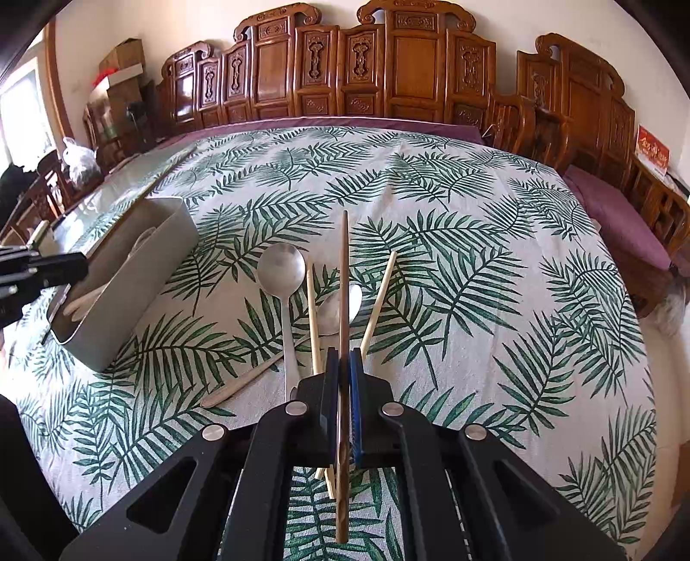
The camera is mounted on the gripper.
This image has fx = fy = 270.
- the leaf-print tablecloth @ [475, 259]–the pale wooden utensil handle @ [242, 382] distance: 23 centimetres
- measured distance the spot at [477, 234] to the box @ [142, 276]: 35 centimetres
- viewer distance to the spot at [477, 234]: 26 centimetres
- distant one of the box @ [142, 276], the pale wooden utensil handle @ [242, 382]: the box
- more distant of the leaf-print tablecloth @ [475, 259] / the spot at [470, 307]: the leaf-print tablecloth @ [475, 259]
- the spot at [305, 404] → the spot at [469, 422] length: 12 centimetres
